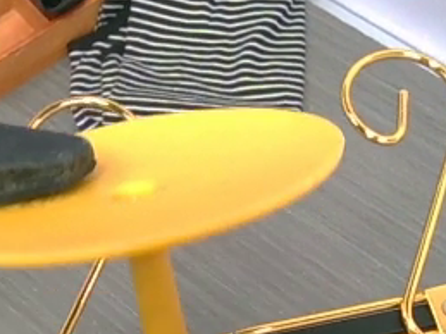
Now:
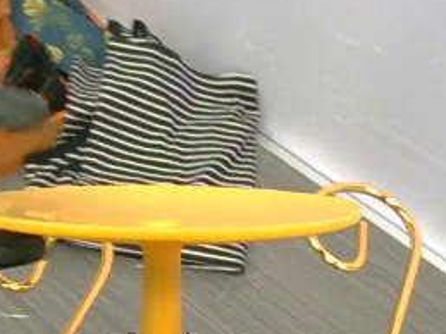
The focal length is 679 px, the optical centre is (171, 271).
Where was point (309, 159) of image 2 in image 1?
[362, 10]
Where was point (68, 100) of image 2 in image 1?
out of view
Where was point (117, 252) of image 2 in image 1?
hidden
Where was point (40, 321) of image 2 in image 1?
hidden
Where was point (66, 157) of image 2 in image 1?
[109, 40]
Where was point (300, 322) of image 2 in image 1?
[359, 187]
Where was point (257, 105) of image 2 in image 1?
out of view
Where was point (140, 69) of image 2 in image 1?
out of view
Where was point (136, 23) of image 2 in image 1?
out of view
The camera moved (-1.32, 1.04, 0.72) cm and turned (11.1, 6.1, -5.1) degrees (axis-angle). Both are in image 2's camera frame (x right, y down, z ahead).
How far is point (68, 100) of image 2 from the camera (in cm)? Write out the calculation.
In image 1: out of view, so can't triangulate
Depth by eye ≈ 67.9 cm
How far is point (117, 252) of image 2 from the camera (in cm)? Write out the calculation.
In image 1: hidden, so can't triangulate
Depth by eye ≈ 64.3 cm
